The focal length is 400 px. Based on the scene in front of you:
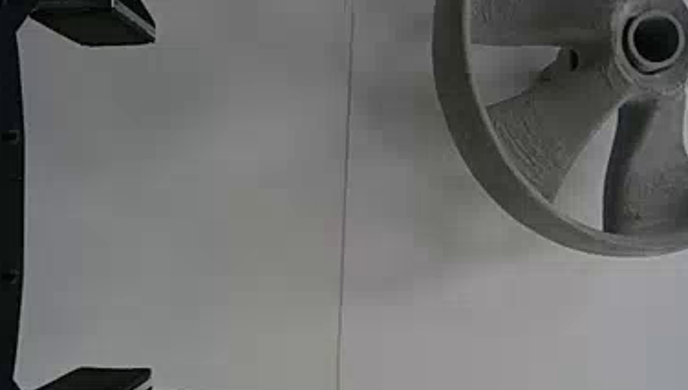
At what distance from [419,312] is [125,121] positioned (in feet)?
1.03

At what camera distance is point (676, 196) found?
0.937 feet

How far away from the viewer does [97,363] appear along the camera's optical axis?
13.62 inches

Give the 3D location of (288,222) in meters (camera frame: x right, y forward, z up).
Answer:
(-0.050, 0.355, -0.025)

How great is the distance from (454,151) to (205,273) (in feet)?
0.82

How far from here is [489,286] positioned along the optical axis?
1.178 feet

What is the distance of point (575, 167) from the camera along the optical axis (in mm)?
366

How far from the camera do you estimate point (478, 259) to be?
35.9cm

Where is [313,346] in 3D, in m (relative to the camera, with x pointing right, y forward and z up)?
(-0.027, 0.352, -0.137)

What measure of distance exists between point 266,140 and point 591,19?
261mm

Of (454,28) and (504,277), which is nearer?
(454,28)

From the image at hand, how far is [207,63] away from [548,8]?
0.28 metres

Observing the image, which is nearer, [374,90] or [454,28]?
[454,28]

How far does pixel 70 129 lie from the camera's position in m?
0.35

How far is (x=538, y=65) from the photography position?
14.44 inches

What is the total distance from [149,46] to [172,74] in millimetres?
33

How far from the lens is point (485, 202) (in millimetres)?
361

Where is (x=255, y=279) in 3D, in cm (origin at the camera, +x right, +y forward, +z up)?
(-7.9, 35.3, -7.5)

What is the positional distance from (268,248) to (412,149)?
0.16m

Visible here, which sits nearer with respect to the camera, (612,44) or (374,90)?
(612,44)

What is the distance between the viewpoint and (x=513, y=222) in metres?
0.36
